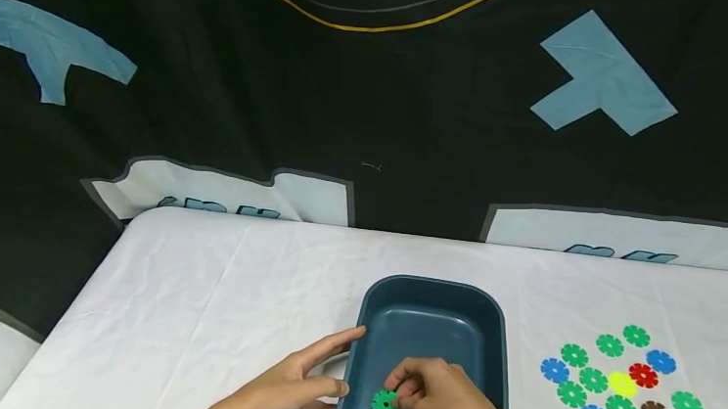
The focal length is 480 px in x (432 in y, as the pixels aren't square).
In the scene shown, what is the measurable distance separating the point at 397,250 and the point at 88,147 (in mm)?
427

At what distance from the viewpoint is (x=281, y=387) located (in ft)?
1.491

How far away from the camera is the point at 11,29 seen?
44.2 cm

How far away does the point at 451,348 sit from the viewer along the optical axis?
58.3 centimetres

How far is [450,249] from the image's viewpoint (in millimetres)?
703

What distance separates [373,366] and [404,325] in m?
0.077

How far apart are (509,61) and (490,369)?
0.371 metres

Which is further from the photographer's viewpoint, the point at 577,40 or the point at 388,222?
the point at 388,222

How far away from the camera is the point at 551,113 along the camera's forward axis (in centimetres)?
50.1

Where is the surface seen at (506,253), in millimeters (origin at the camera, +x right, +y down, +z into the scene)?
(212, 81, 706)

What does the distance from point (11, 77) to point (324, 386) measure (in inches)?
17.47

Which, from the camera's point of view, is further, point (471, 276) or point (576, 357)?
point (471, 276)

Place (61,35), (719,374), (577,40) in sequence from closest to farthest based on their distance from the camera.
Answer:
(577,40), (61,35), (719,374)

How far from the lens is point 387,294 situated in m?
0.572

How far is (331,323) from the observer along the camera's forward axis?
0.609 m

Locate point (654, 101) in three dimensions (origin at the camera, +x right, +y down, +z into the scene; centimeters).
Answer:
(29.6, -11.7, 47.6)

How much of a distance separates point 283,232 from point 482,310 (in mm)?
318

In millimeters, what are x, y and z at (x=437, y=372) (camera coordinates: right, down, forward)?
(72, 183, 469)

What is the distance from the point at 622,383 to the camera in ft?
1.835

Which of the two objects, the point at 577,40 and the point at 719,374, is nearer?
the point at 577,40

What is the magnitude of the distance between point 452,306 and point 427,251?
0.143 metres

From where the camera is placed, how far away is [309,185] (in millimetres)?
700

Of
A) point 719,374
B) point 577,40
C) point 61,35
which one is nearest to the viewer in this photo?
point 577,40
